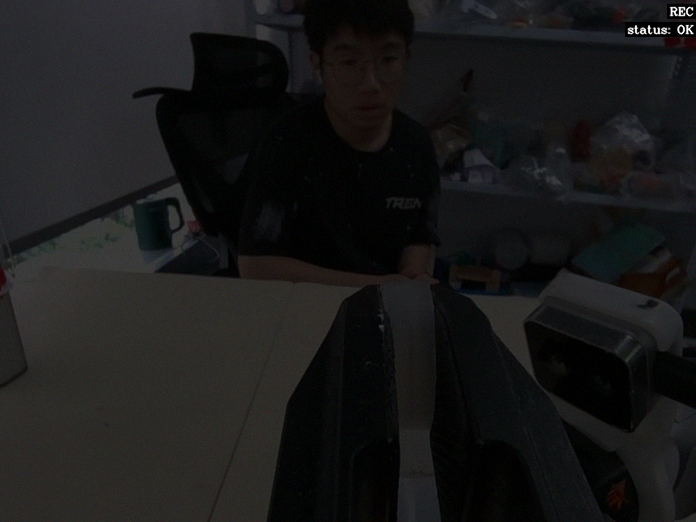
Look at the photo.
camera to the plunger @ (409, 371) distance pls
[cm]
8.4
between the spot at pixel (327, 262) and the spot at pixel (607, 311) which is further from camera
spot at pixel (327, 262)
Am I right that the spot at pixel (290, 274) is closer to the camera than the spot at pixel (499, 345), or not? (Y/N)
N
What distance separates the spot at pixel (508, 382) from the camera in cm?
6.7
